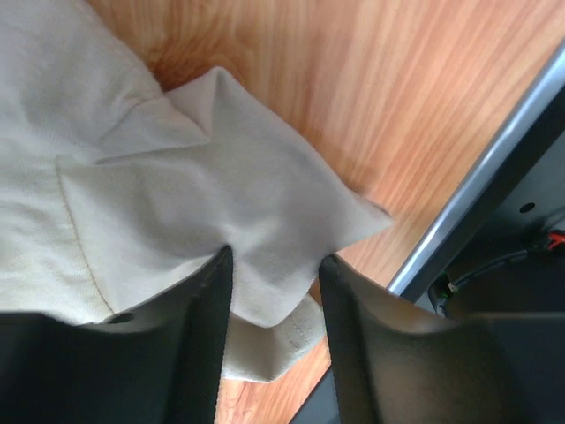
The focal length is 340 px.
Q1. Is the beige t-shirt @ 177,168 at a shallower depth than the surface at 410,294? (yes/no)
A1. Yes

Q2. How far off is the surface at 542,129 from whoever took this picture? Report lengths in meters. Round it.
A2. 0.12 m

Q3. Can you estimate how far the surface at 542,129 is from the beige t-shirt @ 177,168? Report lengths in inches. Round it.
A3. 5 in

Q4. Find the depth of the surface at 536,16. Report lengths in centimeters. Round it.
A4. 10 cm

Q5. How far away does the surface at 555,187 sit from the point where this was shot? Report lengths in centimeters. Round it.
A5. 14 cm

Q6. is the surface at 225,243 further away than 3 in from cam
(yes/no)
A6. Yes

